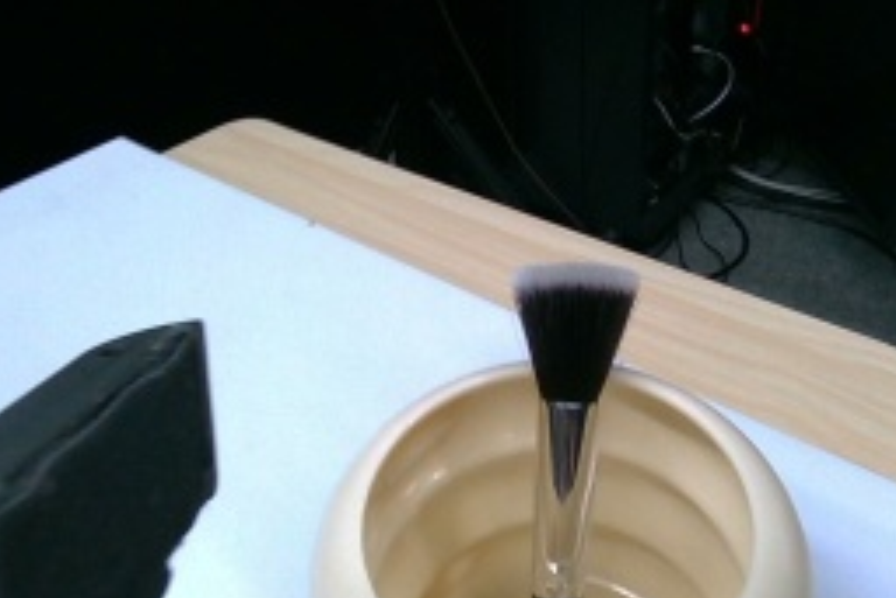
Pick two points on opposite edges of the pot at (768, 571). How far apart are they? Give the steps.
Physical span ≈ 9.5 cm
Opposite edges: (323, 536), (803, 536)
Apparent span = 803 - 323 = 480 px
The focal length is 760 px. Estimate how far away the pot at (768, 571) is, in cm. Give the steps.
Distance from the camera = focal length * physical span / apparent span = 760 * 9.5 / 480 = 15.0 cm
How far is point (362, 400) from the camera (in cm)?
31.5
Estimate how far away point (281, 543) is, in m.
0.26
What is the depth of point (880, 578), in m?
0.24
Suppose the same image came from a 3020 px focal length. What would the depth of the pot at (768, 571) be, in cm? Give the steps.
Distance from the camera = focal length * physical span / apparent span = 3020 * 9.5 / 480 = 59.8 cm
